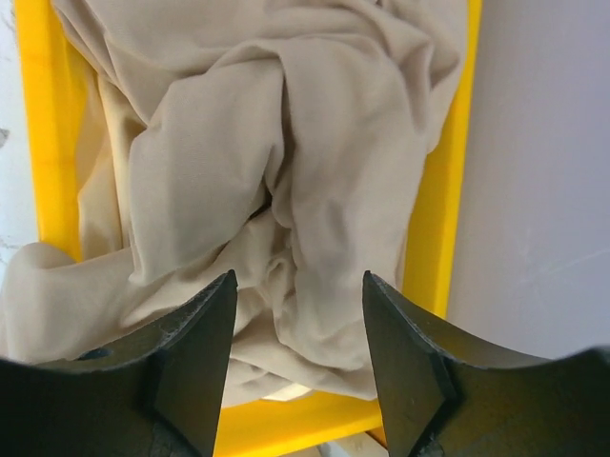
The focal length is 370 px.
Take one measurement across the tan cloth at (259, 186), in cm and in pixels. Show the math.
True size ≈ 16.4 cm
Endpoints: (78, 154), (409, 213)
Size in the image = sqrt((409 - 78)^2 + (213 - 154)^2) = 336 px
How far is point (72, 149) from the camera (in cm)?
16.9
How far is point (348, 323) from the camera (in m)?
0.186
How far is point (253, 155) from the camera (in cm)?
13.4
